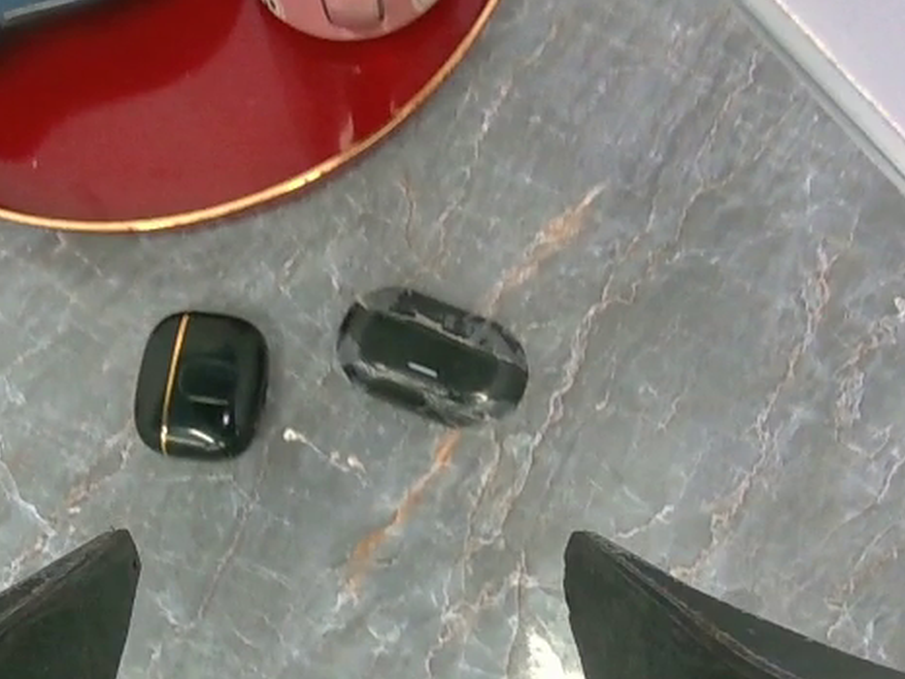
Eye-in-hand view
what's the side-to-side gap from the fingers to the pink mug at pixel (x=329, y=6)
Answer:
left 0.5 cm
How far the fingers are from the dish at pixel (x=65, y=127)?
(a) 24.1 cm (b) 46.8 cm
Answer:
(a)
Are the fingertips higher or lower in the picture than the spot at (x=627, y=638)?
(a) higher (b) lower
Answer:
(a)
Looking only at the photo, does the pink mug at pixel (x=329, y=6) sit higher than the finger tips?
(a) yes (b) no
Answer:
(a)
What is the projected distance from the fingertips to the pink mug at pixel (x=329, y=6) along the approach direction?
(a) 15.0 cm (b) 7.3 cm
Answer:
(a)
